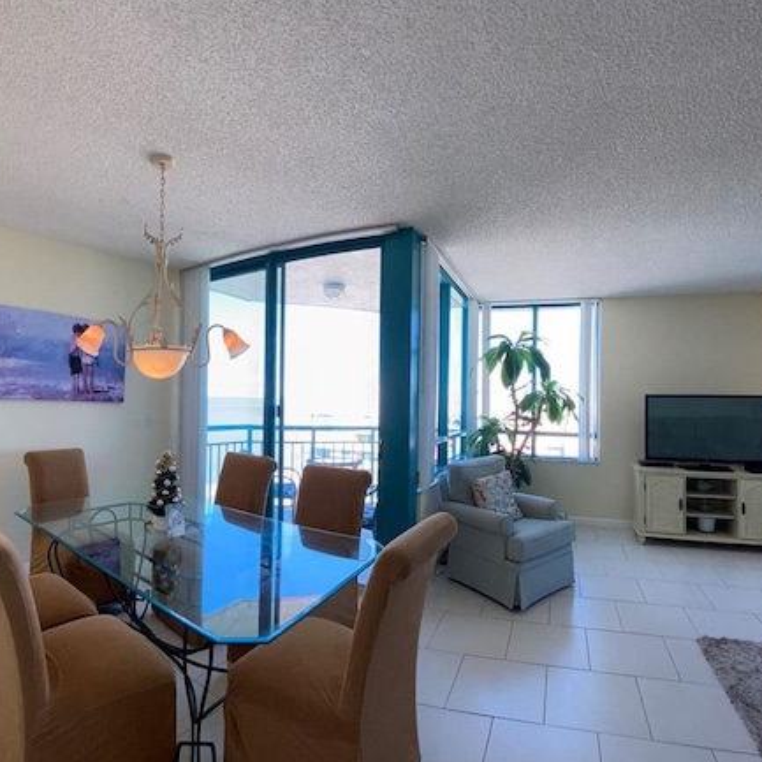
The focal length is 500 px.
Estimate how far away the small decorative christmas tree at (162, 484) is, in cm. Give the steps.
Edges: (171, 452), (158, 517)
Real size: about 33.8 cm
Apparent size = sqrt((171 - 158)^2 + (517 - 452)^2) = 66 px
Distance from the camera = focal length * real size / apparent size = 500 * 33.8 / 66 = 256.1 cm
